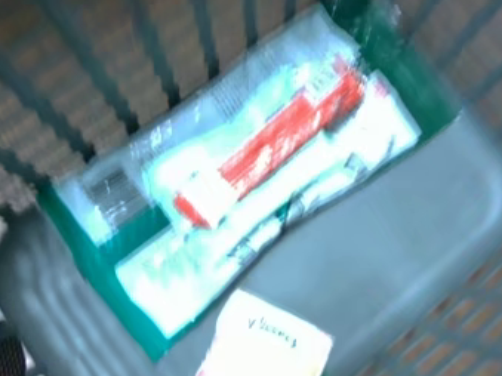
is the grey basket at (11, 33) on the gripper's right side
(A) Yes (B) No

(B) No

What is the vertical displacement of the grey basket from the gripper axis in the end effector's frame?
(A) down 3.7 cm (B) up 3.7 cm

(B) up 3.7 cm

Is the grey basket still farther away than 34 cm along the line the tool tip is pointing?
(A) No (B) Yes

(A) No

